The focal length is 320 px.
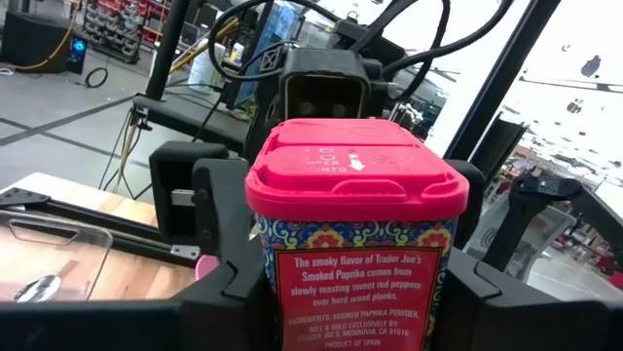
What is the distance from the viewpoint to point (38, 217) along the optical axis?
534 millimetres

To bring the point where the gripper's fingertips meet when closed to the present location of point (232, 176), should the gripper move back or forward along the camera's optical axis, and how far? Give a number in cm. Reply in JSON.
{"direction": "forward", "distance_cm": 4.9}

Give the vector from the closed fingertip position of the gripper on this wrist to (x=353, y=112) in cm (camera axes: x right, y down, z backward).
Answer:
(1.3, -5.8, -7.6)

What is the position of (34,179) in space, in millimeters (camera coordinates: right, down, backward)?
(-567, 3, -633)

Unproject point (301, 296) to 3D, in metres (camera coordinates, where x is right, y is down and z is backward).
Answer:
(-0.003, 0.026, -0.069)

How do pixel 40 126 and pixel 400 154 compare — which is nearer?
pixel 400 154

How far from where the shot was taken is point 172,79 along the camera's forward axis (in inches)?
48.58

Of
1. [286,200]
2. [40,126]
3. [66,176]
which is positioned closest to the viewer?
[286,200]

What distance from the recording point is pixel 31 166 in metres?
2.036

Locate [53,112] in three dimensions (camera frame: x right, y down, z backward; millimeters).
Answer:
(-2356, -593, -2812)

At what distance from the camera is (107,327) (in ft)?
0.115

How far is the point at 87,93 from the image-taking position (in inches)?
142.17

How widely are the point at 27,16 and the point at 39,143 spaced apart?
1.903 metres

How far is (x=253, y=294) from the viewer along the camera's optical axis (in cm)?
6.1

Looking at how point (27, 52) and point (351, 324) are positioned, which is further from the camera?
point (27, 52)

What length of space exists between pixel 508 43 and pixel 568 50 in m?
4.253

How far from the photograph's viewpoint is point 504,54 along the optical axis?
54.6 centimetres

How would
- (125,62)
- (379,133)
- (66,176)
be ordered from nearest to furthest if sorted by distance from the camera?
(379,133)
(66,176)
(125,62)

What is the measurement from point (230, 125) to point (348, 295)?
3.482 feet

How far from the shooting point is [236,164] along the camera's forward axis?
163 mm

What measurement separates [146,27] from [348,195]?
19.281 ft

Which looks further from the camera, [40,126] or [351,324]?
[40,126]

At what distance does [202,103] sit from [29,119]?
7.714ft

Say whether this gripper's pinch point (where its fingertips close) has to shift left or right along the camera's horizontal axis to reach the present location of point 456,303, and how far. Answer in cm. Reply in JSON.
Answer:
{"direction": "right", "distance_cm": 1.9}

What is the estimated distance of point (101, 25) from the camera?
4.493 metres

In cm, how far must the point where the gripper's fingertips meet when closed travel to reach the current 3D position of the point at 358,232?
4.5

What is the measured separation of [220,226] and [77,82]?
472.8 cm
